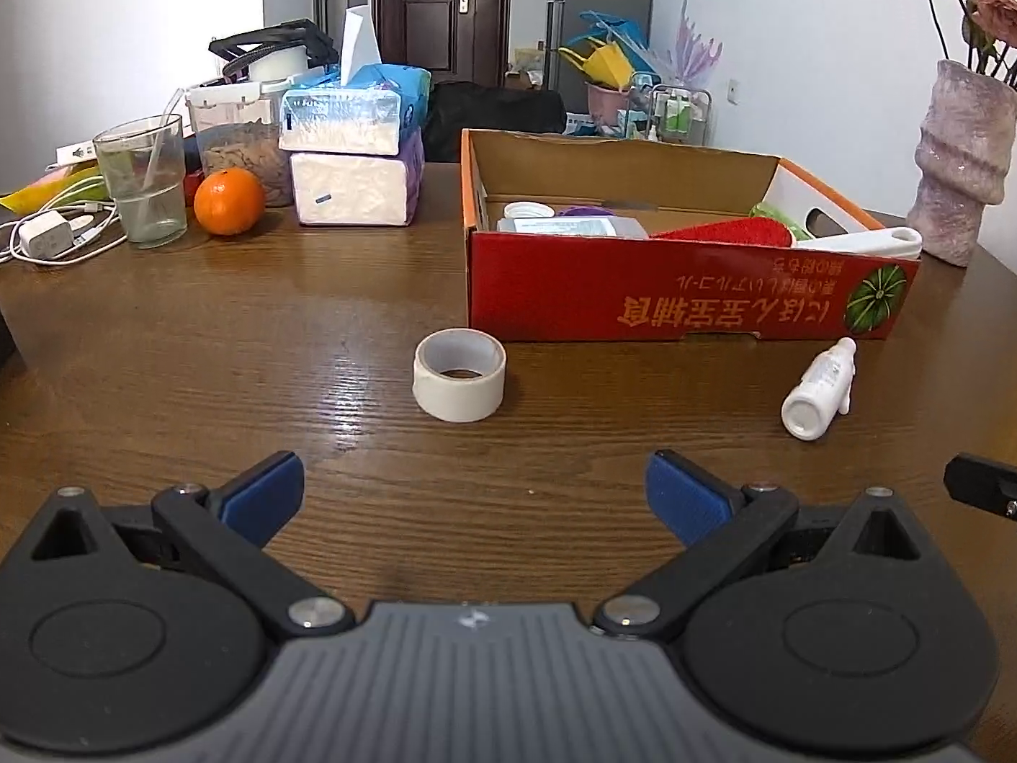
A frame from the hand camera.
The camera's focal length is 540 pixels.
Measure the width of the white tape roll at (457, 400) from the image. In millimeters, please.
Maybe 43mm.
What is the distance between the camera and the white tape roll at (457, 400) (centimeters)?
It's about 25.1cm away.
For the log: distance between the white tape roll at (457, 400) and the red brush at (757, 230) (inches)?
Estimated: 9.2in.
